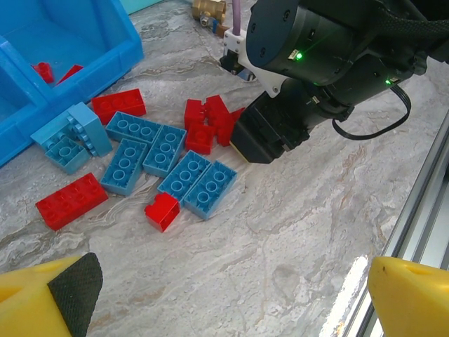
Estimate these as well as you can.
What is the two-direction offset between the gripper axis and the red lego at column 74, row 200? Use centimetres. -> 16.9 centimetres to the left; 8.5 centimetres down.
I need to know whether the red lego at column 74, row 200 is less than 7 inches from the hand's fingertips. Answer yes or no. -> No.
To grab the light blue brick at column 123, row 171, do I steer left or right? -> Left.
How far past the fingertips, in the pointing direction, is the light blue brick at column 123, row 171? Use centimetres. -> 21.2 centimetres.
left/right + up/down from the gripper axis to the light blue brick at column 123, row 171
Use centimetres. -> 12.3 centimetres to the left; 6.6 centimetres down.
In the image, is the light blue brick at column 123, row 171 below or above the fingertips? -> Above.
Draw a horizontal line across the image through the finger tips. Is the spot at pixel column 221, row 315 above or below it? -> Below.
